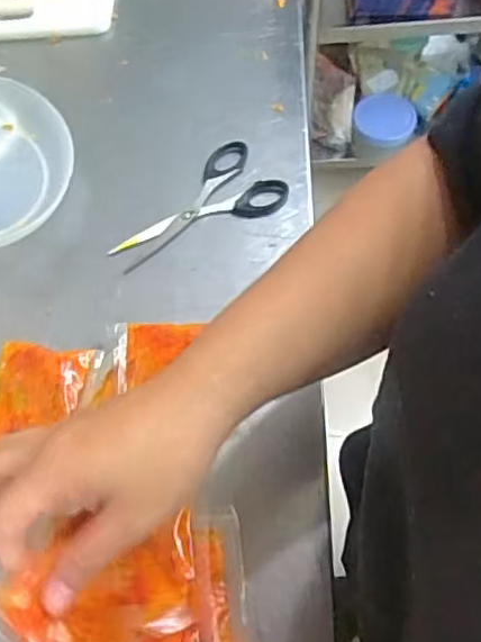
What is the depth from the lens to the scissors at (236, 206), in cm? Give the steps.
Edge pixels: (124, 273), (248, 154)
Real size parallel to the image plane ≈ 14.4 cm
Size in pixels = √((248 − 124)² + (273 − 154)²) = 172 px
Focal length ≈ 680 px
Depth = focal length × real size ÷ size in pixels = 680 × 14.4 ÷ 172 = 56.9 cm
